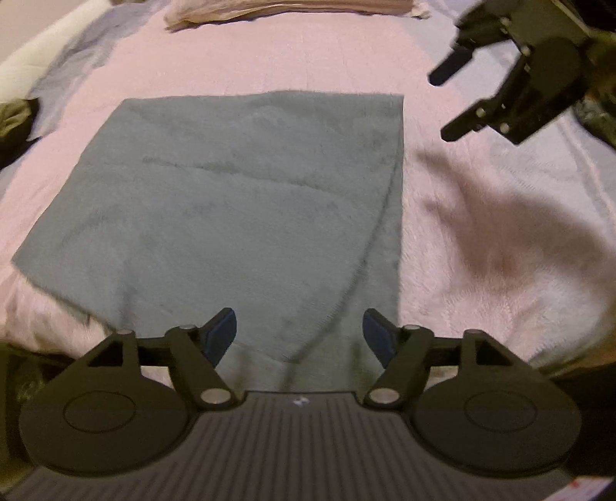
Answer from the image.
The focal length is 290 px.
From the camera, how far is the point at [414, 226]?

24.6 cm

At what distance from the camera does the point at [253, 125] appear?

31.0 cm

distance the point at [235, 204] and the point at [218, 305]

9.5 cm

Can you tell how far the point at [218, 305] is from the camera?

21.1 cm

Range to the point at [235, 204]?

25.5 cm

